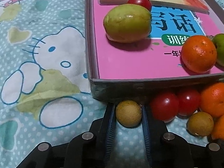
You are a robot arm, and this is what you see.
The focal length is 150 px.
Input: Depth estimate for the box at (109, 90), please. Use cm.
Output: 10.8
Input: What gripper opening do I need for the yellow-green fruit at (127, 23)? Use cm.
Output: 4.6
Input: Work out how far the yellow-green fruit at (127, 23) is from the camera's viewpoint. Use cm.
Output: 12.9
Input: Identify the one closer to the camera: the small yellow-brown round fruit at (129, 117) or the blue cartoon-cat bedspread at (26, 26).
Output: small yellow-brown round fruit
